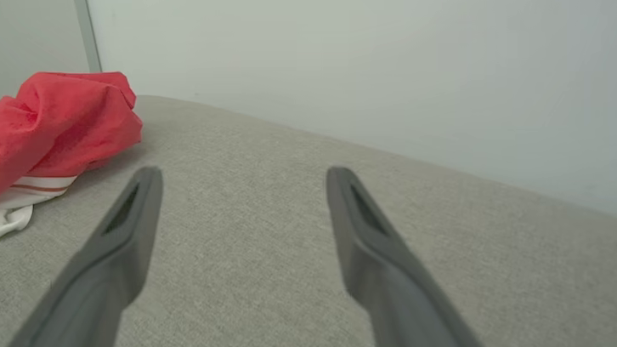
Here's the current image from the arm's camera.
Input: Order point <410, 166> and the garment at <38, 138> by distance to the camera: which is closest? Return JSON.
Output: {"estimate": "garment at <38, 138>"}
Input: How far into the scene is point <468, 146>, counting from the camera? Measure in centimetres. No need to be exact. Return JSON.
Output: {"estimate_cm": 58}
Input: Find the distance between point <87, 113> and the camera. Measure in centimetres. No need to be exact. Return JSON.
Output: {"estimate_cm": 36}
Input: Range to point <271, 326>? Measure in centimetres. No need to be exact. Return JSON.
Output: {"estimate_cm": 25}
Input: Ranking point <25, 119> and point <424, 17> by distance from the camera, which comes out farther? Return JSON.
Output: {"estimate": "point <424, 17>"}
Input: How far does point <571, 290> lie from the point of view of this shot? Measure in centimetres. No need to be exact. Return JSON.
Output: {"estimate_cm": 29}
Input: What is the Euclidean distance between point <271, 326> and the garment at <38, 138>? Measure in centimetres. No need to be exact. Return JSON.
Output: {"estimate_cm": 24}
